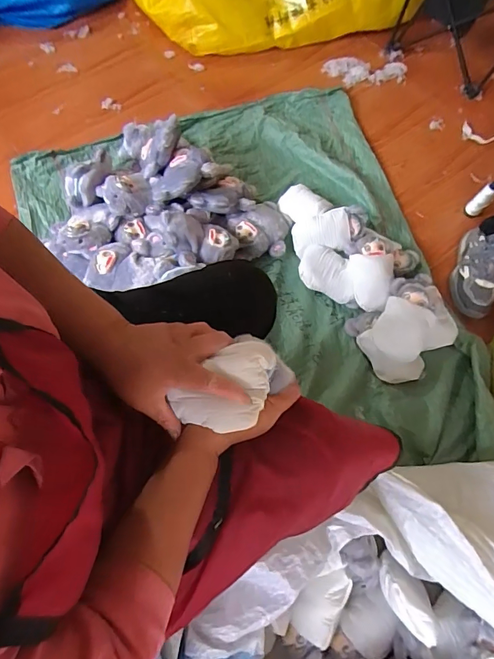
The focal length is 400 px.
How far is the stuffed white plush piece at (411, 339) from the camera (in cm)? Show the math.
Endpoints: (375, 375), (443, 306)
Actual size ≈ 22.2 cm
Size in pixels = √((443 − 375)² + (375 − 306)²) = 97 px
Distance from the camera = focal length × actual size / size in pixels = 400 × 22.2 / 97 = 91.5 cm
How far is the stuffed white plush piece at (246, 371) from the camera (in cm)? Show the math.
Endpoints: (181, 424), (272, 348)
Actual size ≈ 12.0 cm
Size in pixels = √((272 − 181)² + (424 − 348)²) = 119 px
Distance from the camera = focal length × actual size / size in pixels = 400 × 12.0 / 119 = 40.3 cm
